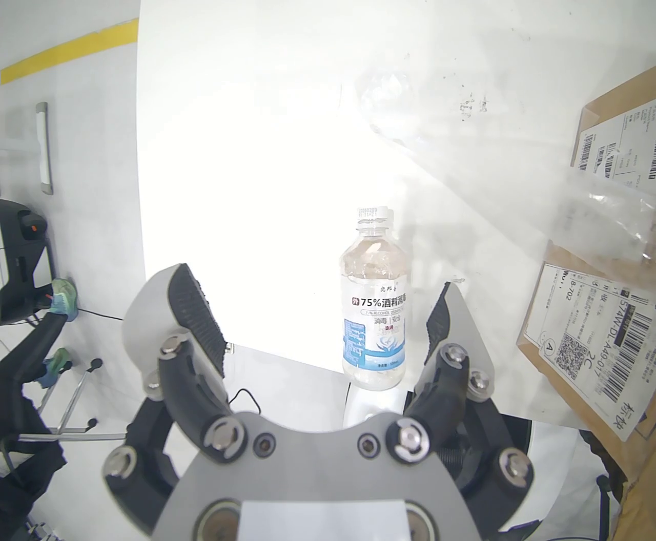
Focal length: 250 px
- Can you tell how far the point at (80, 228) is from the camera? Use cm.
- Approximately 125.4 cm.
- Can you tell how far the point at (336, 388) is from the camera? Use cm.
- Approximately 105.2 cm.
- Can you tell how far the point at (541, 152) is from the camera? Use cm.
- Approximately 20.8 cm.
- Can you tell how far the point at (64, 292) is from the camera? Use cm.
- Approximately 132.9 cm.
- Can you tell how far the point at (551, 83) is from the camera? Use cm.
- Approximately 19.3 cm.
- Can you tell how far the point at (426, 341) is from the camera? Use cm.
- Approximately 27.9 cm.
